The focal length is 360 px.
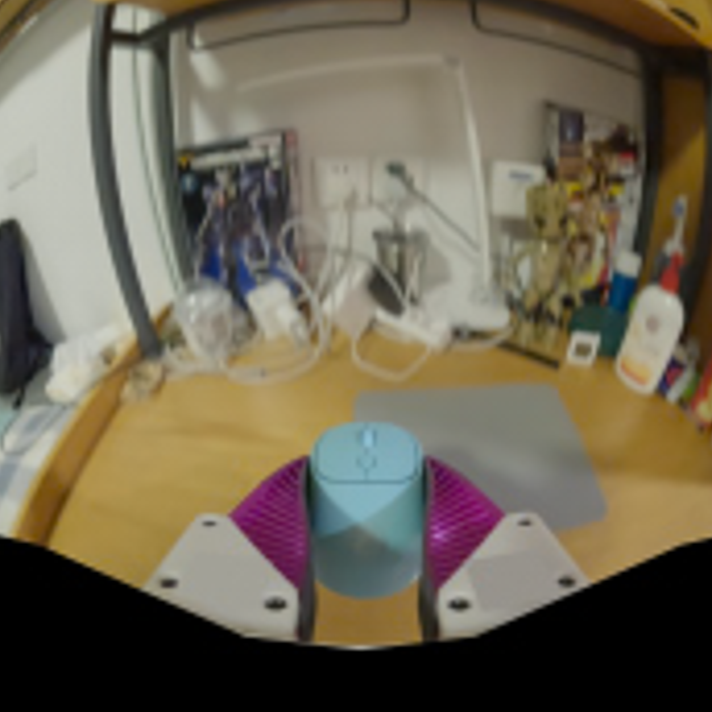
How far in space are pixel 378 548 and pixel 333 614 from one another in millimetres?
169

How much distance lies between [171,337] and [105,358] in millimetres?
229

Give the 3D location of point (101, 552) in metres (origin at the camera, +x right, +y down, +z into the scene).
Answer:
(-0.260, 0.212, 0.253)

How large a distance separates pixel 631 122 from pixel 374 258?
588 mm

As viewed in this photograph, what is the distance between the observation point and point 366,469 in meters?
0.137

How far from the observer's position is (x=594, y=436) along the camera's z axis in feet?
1.159

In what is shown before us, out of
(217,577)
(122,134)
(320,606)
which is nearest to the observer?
(217,577)

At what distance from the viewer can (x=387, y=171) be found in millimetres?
529

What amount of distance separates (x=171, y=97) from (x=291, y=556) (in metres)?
0.661

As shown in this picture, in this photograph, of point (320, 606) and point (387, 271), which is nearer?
point (320, 606)

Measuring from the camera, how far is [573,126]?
0.391 meters

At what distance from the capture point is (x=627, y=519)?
0.844 ft

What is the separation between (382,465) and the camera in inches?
5.45

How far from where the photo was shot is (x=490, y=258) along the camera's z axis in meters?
0.576

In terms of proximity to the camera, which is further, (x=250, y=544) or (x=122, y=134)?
(x=122, y=134)

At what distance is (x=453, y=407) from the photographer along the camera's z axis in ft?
1.367

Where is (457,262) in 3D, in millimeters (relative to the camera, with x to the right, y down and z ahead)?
(182, -165, 617)

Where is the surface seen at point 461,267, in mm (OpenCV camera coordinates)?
(191, -158, 621)

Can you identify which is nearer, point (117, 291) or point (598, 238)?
point (598, 238)

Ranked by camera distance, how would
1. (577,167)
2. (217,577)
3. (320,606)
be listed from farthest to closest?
(577,167), (320,606), (217,577)

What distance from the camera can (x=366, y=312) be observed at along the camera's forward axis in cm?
53.2

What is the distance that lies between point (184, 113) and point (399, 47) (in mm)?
384

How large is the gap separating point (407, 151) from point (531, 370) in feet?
1.269
